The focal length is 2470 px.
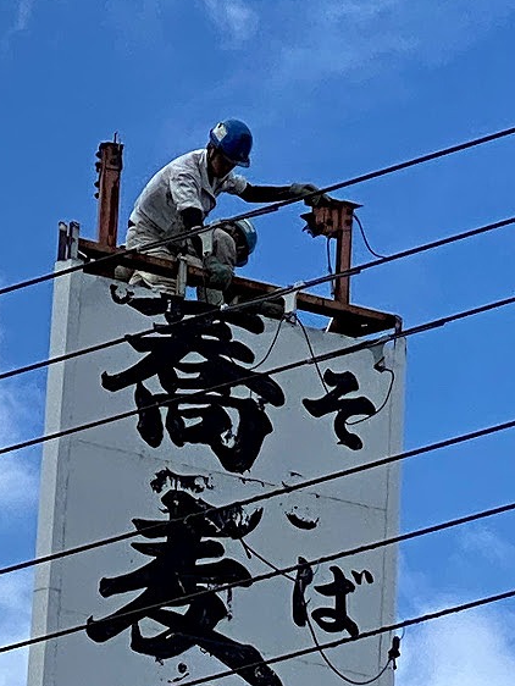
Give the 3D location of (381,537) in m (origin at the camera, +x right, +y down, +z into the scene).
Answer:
(0.82, 1.29, 16.37)

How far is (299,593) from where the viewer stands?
16.1 metres

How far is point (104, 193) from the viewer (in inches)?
664

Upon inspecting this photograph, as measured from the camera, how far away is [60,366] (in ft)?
52.2

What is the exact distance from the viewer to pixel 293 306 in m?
16.9

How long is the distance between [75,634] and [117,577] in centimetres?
56

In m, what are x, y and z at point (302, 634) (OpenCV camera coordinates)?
(0.29, 1.88, 15.94)

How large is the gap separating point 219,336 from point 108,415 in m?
1.09

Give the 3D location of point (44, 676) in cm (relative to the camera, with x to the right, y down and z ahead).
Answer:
(-129, 203, 1494)

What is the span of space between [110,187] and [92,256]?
811 millimetres

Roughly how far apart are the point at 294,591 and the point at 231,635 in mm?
657

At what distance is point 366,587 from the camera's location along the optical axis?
1632 centimetres

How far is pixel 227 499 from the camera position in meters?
16.0

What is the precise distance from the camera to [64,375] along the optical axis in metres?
15.9

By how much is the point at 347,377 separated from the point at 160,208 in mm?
1726

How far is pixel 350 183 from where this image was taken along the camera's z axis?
9.50m

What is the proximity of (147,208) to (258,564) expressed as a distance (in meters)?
2.70

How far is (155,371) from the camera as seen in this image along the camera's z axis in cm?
1622
